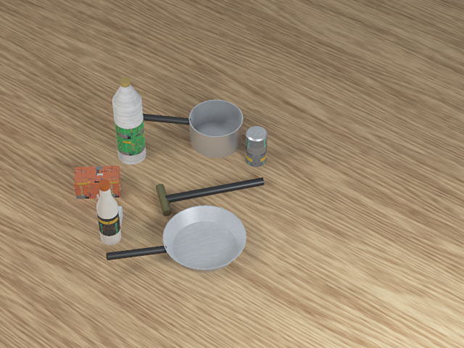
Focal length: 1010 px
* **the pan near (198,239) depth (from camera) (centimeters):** 293
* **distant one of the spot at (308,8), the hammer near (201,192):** spot at (308,8)
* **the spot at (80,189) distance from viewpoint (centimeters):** 301
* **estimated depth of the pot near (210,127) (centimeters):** 325
